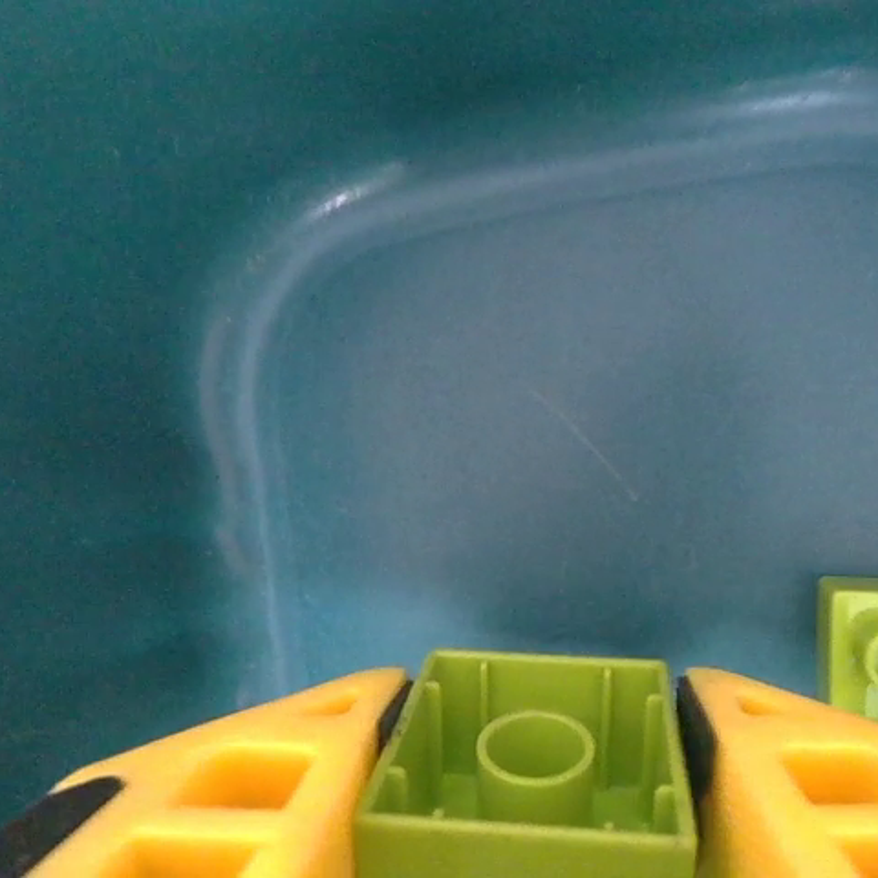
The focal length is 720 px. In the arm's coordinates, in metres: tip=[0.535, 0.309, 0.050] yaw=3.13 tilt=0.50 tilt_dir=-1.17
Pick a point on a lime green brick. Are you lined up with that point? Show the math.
Lime green brick: at (535, 805)
Spot straight below the gripper: (548, 701)
Error right in the image: about 0.002 m
Error up in the image: about -0.004 m
Image right, in the arm's axes = (cos(yaw), sin(yaw)) = (cos(3.13), sin(3.13)) = (-1.000, 0.012)
Image up, in the arm's axes = (-sin(yaw), cos(yaw)) = (-0.012, -1.000)
Move = error right * image right + error up * image up = 0.002 * (-1.000, 0.012) + (-0.004) * (-0.012, -1.000) = (-0.002, 0.004) m
Target = tip + move = (0.535, 0.309) + (-0.002, 0.004) = (0.533, 0.313) m
Distance to move = sqrt((-0.002)^2 + 0.004^2) = 0.004 m
Lined up (within 0.02 m)? 0.004 < 0.02, so yes
